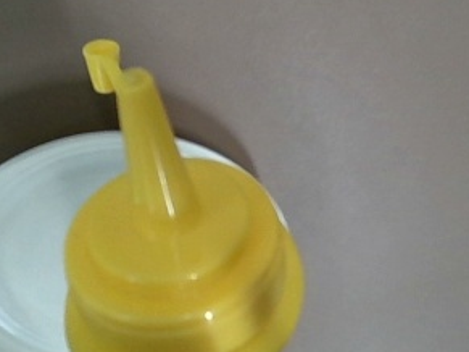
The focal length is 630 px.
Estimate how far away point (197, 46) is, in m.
0.311
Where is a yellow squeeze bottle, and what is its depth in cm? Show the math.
Position in the image: (182, 255)
Edge pixels: (70, 293), (302, 293)
Size in pixels = 302 - 70 = 232 px
Physical size ~ 4.2 cm
Depth = focal length * physical size / size in pixels = 630 * 4.2 / 232 = 11.4 cm
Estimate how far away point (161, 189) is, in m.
0.106
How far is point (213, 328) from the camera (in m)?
0.105
